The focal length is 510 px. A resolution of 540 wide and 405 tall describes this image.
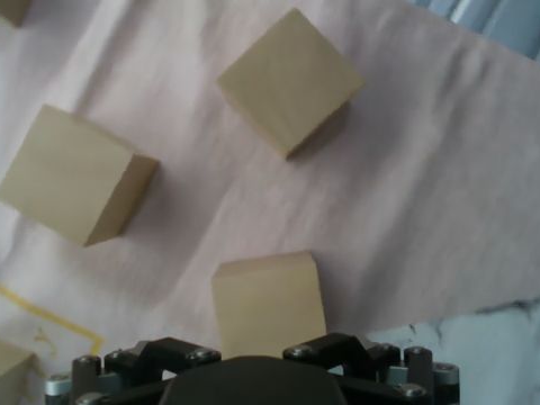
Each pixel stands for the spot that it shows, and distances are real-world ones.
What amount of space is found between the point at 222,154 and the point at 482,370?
0.224m

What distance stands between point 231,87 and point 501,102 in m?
0.181

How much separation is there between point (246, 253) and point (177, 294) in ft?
0.178

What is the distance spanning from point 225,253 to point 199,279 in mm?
25

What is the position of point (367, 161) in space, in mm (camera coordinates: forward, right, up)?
(337, 64, 27)

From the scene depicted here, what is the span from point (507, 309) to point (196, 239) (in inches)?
8.31

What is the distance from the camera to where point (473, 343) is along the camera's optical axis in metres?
0.341

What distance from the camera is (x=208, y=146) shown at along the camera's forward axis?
13.31 inches

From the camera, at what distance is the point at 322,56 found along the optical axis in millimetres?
277

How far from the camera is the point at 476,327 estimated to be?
1.117ft

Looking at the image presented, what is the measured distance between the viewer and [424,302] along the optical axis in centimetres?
34.0

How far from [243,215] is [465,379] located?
7.19 inches

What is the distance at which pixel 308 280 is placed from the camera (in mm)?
282

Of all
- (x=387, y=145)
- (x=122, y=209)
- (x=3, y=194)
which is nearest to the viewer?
(x=3, y=194)

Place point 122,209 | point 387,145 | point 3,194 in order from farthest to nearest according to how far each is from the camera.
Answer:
point 387,145 → point 122,209 → point 3,194

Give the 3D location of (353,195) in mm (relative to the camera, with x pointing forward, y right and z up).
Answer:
(338, 56, 5)

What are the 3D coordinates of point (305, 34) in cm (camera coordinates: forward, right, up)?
(27.7, 1.9, 9.2)

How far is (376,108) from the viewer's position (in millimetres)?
336

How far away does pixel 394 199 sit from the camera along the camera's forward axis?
338mm

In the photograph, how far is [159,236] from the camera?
340mm

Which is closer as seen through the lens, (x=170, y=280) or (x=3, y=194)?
(x=3, y=194)

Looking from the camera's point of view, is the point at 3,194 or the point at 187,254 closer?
the point at 3,194
